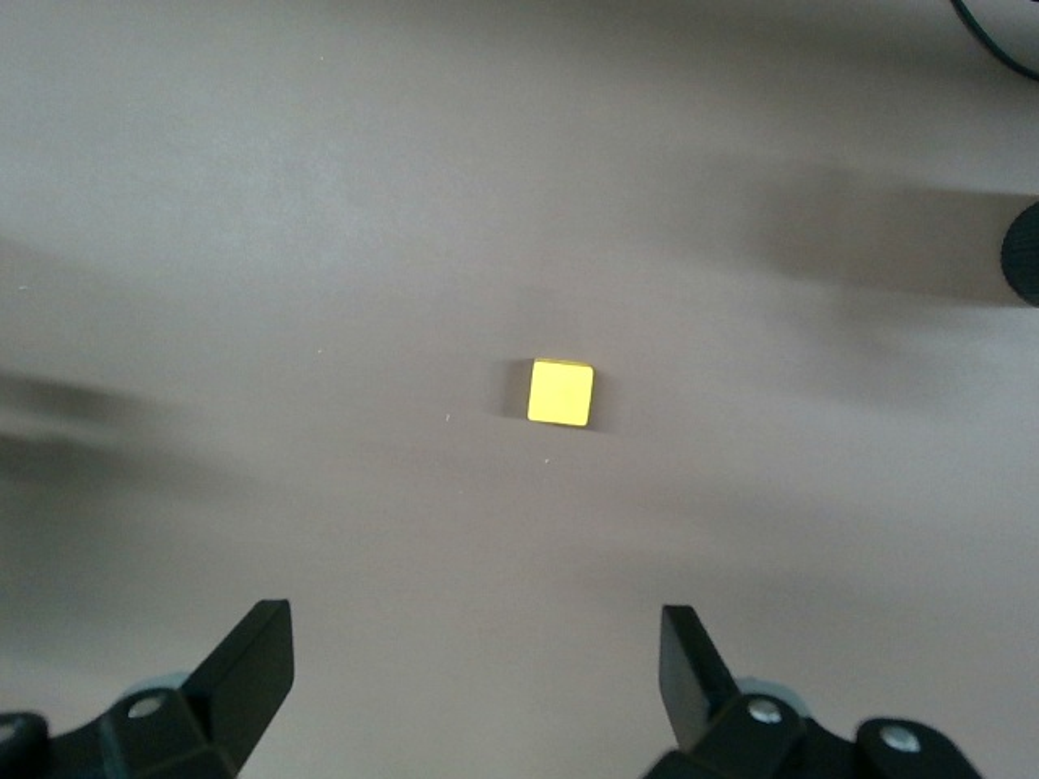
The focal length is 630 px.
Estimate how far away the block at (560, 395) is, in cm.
52.7
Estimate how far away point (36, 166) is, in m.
0.55
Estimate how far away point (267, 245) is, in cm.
55.8
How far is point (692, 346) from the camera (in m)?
0.56
